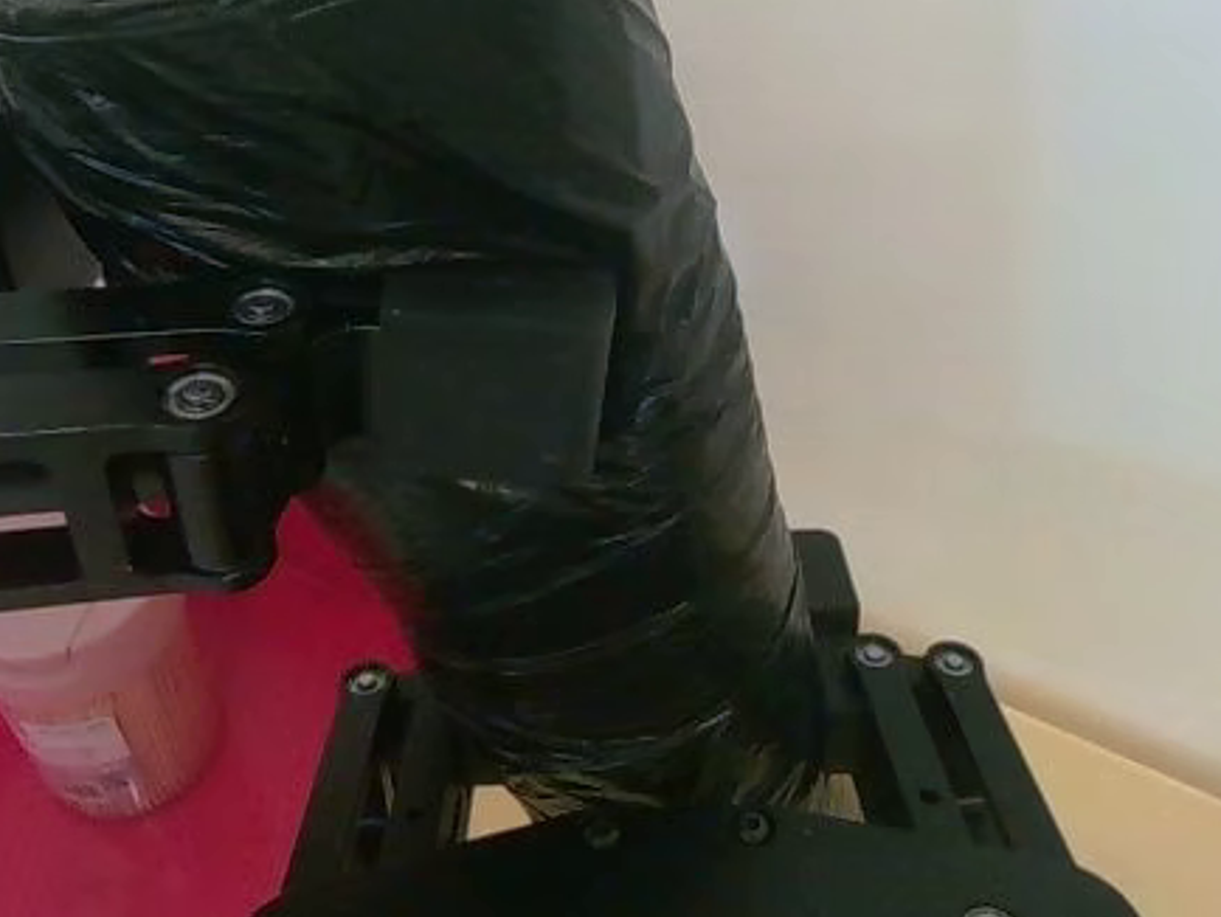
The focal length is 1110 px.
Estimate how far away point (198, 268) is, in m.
0.09
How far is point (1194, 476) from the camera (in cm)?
20.7
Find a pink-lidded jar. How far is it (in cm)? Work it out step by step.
Location: (102, 684)
Endpoints: (5, 720), (215, 697)
Apparent size = sqrt((215 - 5)**2 + (720 - 697)**2) = 211 px
True size ~ 5.3 cm
Distance = focal length * true size / apparent size = 1110 * 5.3 / 211 = 27.9 cm
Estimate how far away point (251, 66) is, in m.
0.08
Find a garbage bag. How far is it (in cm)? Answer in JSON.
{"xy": [364, 37], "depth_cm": 7.7}
